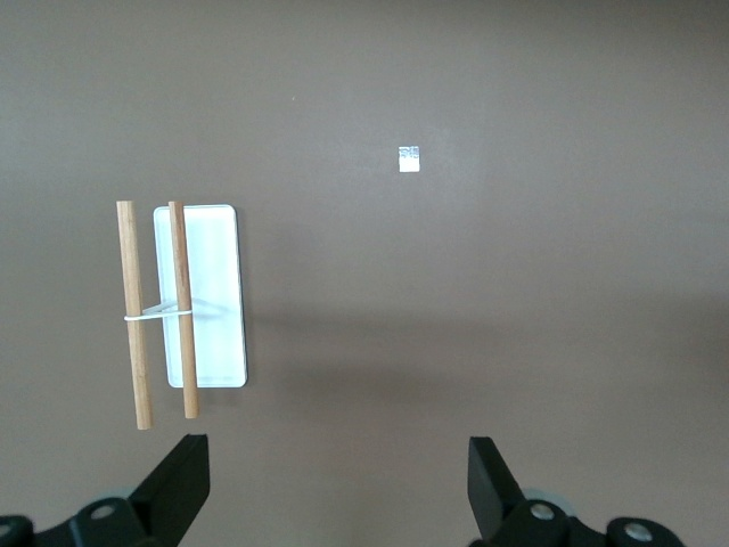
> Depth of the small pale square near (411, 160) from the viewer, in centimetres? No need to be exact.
54 cm
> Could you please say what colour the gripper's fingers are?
Mostly black.
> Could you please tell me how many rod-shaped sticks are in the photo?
There are two rod-shaped sticks.
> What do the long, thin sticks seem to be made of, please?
They seem to be made of wood.
